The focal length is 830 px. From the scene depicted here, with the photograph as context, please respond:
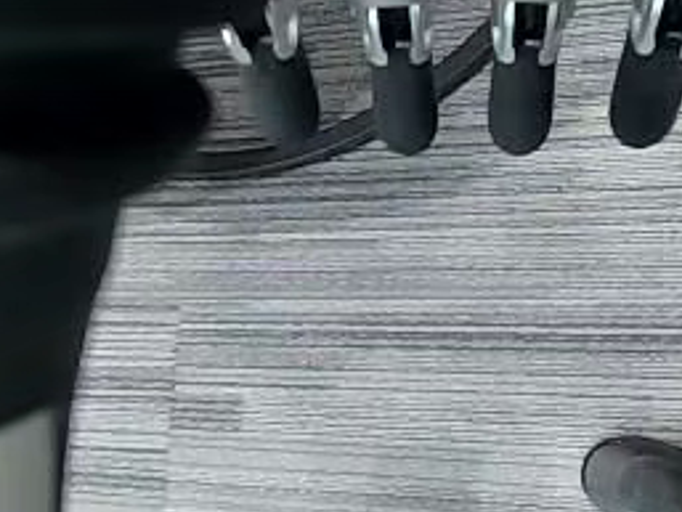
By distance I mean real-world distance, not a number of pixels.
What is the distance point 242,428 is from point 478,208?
0.26 meters

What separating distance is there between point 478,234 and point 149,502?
13.90 inches

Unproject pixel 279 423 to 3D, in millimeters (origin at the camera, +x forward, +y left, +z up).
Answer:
(675, 48, -134)

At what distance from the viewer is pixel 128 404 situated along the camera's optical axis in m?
0.73

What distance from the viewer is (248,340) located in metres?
0.69

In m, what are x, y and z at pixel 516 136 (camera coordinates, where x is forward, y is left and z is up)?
(0.194, -0.041, 0.028)

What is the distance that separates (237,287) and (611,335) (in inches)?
11.96

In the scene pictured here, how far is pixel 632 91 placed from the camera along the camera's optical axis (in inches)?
6.22

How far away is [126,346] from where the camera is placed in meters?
0.74

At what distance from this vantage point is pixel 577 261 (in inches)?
23.61

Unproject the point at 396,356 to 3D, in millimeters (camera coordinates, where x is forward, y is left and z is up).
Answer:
(643, -43, -78)

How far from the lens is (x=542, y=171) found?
61.7 centimetres

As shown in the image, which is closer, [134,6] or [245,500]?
[134,6]

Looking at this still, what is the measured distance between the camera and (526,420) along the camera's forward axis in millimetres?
600

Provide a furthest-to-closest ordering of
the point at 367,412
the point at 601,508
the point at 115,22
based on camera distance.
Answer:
the point at 367,412, the point at 601,508, the point at 115,22

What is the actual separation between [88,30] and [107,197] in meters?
0.01

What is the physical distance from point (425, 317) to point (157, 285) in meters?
0.24

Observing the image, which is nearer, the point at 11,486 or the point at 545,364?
the point at 11,486

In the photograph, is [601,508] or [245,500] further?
[245,500]

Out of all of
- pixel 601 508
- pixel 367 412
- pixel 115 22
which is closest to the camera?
pixel 115 22

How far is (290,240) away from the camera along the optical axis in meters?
0.69

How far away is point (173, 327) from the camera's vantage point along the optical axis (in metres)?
0.72

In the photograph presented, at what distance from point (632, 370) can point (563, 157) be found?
0.17 metres
